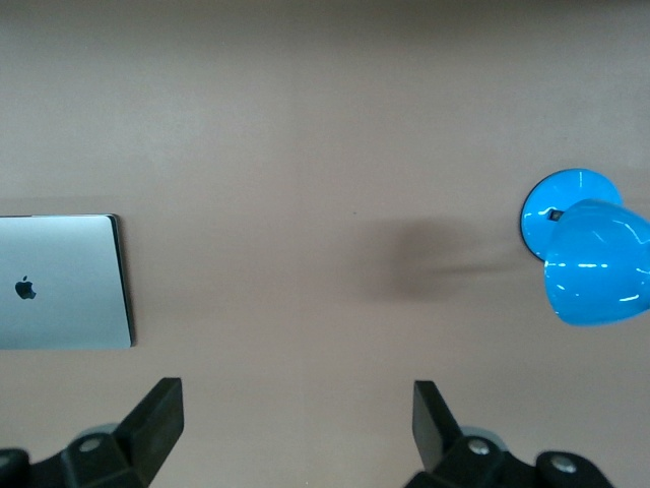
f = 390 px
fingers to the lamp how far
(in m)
0.296 metres
